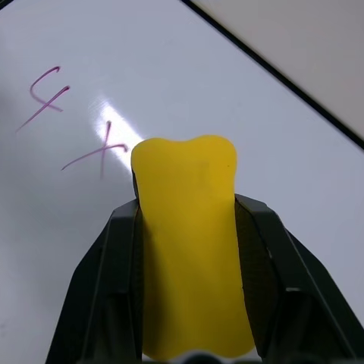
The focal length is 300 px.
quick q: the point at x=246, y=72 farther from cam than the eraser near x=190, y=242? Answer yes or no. yes
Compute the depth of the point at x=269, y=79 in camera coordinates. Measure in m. 0.168 m.
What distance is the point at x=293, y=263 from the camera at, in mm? 68 mm, roughly.
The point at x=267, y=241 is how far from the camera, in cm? Maybe 7.2 cm.
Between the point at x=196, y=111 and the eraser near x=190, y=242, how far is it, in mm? Around 94 mm.
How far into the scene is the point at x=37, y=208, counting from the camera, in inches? About 6.0 in from the camera.
